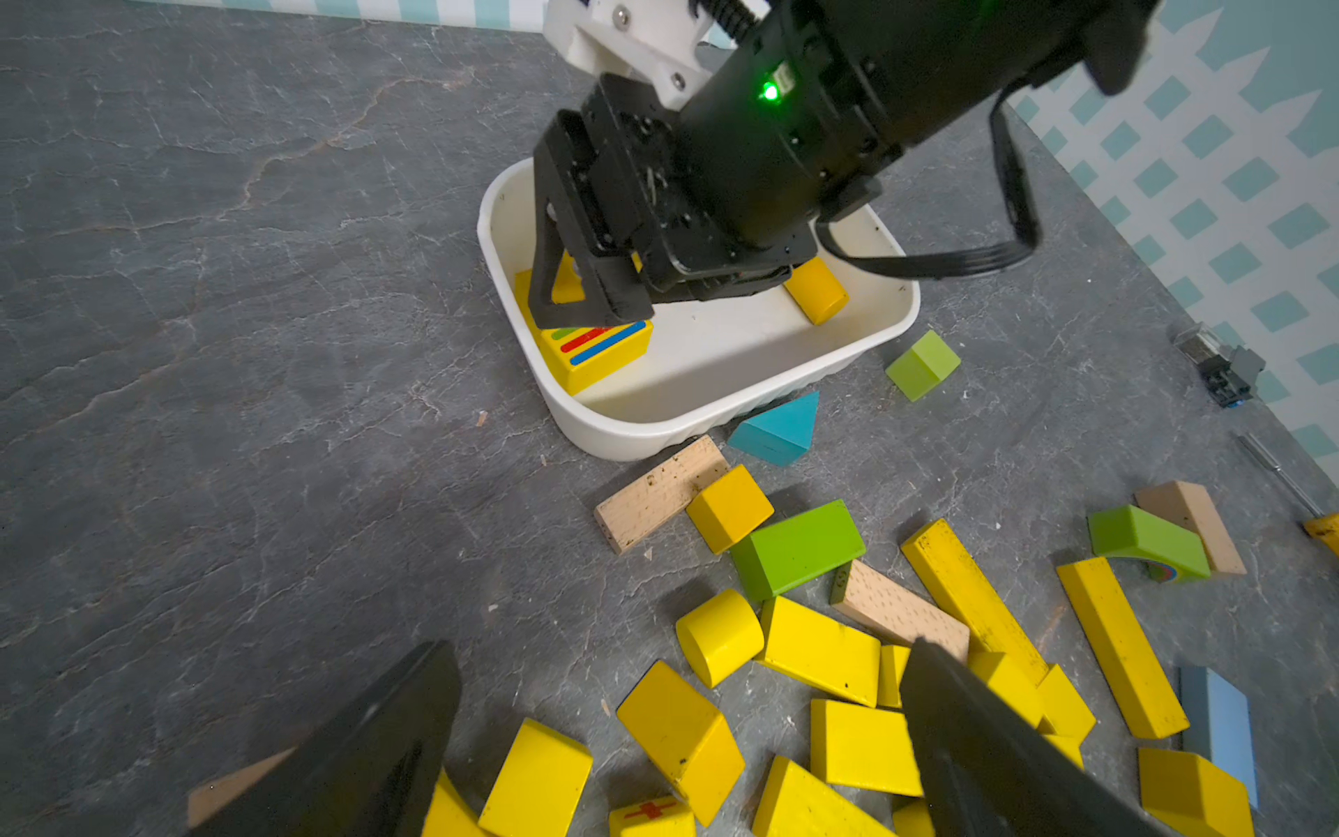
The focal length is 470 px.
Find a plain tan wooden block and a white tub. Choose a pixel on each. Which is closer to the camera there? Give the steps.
Plain tan wooden block: at (634, 513), depth ~ 23.4 cm
White tub: at (736, 353), depth ~ 30.9 cm
Depths: 23.4 < 30.9
Answer: plain tan wooden block
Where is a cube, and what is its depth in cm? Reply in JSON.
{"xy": [923, 367], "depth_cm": 31.9}
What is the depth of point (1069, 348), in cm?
41.9
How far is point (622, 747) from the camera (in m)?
0.203
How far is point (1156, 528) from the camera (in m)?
0.308
